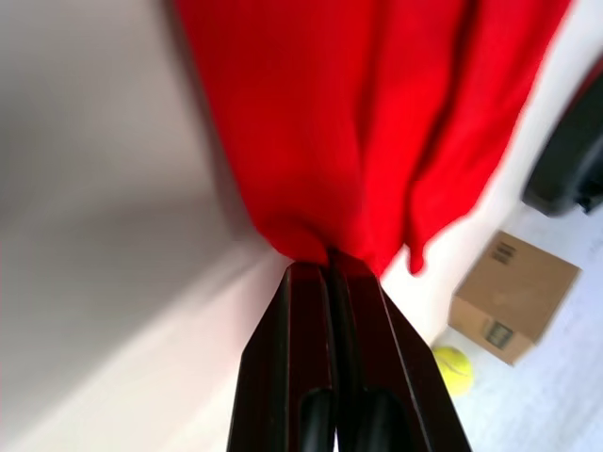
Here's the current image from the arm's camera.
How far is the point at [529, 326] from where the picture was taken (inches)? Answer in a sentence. Relative to the camera, the point at [529, 326] sits at a depth of 15.1 inches.
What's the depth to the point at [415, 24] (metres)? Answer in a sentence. Measured from the camera, the point at [415, 24] is 0.103 metres away.
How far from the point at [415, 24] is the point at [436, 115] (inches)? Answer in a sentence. Measured point to point, the point at [436, 115] and the point at [415, 24] are 1.8 inches apart.
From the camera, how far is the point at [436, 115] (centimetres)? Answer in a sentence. Seen from the camera, the point at [436, 115] lies at a depth of 14.0 centimetres.
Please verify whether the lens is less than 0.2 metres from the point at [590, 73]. nope
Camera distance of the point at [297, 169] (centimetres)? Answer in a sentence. From where the picture was taken, the point at [297, 169] is about 8.2 centimetres away.
